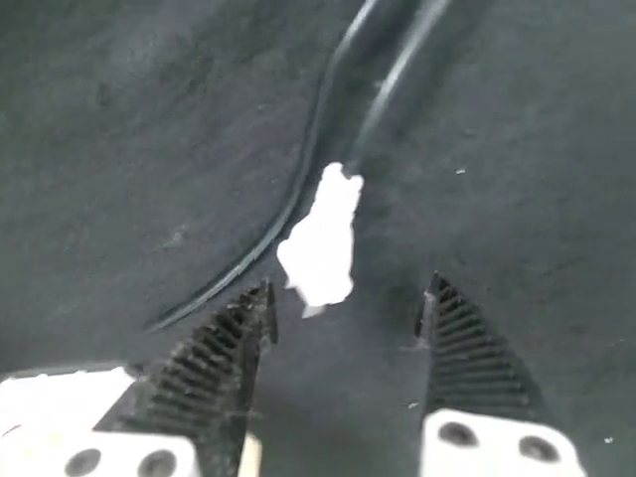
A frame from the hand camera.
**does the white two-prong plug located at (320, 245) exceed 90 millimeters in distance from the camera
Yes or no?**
yes

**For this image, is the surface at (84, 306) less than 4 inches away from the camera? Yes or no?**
no

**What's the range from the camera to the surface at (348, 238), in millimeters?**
I'd estimate 140 millimeters.

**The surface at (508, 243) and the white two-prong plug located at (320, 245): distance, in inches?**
Straight line: 2.3 inches.

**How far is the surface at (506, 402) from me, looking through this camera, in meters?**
About 0.085 meters.

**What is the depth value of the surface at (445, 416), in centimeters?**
The depth is 7.9 centimeters.

